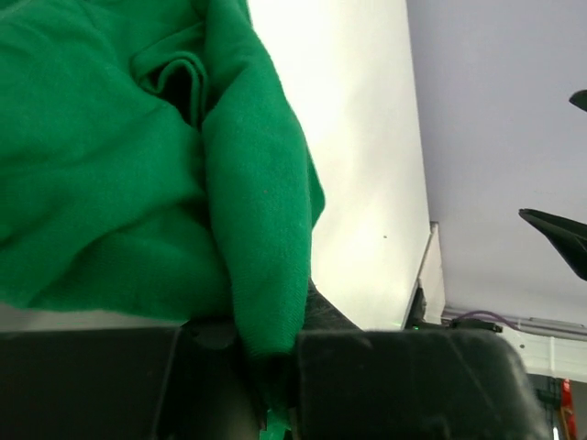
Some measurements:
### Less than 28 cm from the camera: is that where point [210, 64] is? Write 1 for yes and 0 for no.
1

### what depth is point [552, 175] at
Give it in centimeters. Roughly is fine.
68 cm

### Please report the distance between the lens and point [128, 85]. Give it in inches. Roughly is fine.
5 in

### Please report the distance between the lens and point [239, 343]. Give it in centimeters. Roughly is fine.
7 cm

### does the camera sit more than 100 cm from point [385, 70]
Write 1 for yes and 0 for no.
0

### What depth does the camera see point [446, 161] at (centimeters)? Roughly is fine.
76 cm

